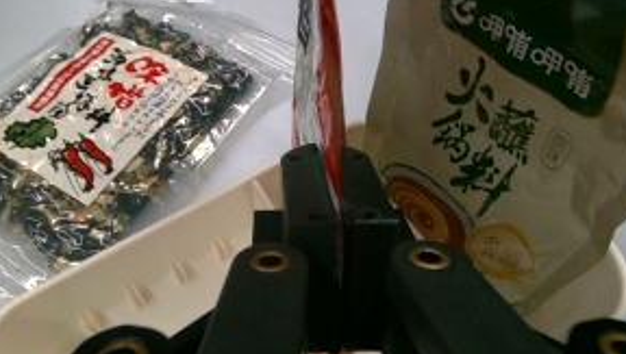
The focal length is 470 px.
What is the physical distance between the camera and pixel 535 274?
19.0cm

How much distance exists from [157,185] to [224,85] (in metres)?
0.09

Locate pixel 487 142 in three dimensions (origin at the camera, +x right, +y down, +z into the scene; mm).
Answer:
(68, -14, 190)

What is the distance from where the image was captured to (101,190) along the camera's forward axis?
272mm

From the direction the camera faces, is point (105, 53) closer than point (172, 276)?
No

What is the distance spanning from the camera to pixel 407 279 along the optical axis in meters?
0.07

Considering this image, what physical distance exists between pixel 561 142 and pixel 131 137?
236 mm

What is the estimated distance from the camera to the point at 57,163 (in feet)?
0.91

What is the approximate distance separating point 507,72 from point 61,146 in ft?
0.83

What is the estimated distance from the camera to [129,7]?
1.202 ft

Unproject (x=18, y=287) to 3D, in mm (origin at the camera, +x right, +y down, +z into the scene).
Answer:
(-159, 60, 247)

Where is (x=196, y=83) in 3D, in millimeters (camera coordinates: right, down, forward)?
(-81, -65, 320)

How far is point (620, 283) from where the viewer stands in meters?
0.18

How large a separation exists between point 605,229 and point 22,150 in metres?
0.30

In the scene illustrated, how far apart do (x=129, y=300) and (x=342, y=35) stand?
0.814ft

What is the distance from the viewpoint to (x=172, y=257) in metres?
0.24

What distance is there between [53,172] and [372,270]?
25.8 cm

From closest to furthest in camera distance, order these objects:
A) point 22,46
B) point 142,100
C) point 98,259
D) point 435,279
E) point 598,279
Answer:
point 435,279 < point 598,279 < point 98,259 < point 142,100 < point 22,46

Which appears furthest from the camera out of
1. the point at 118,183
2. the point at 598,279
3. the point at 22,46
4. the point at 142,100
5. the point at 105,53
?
the point at 22,46

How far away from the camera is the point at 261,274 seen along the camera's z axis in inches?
2.67

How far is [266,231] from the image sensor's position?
92 mm

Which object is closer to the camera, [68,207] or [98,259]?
[98,259]
